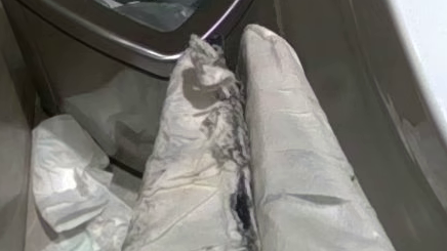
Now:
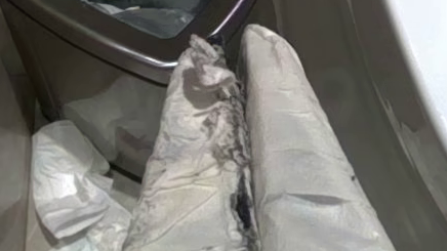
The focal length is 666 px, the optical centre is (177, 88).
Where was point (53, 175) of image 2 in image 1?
[53, 170]
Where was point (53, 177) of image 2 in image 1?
[53, 172]
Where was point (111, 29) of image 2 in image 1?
[112, 22]
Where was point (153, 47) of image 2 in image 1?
[154, 41]
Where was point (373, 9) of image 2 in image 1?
[374, 2]
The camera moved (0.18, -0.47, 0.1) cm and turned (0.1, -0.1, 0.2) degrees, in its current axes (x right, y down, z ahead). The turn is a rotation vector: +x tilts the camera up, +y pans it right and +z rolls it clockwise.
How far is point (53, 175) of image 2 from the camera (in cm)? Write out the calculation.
In image 1: (53, 170)
Lens distortion: small
With the camera's turn undone = (53, 170) rotated by (-0.1, 0.1, -0.2) degrees = (54, 172)
Parallax in y = 172 - 175 = -3 px, too small to triangulate
Depth ≈ 82.4 cm
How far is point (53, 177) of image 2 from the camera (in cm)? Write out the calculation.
In image 1: (53, 172)
Lens distortion: small
With the camera's turn undone = (53, 172) rotated by (-0.1, 0.1, -0.2) degrees = (54, 174)
Parallax in y = 174 - 177 = -3 px, too small to triangulate
Depth ≈ 82.3 cm
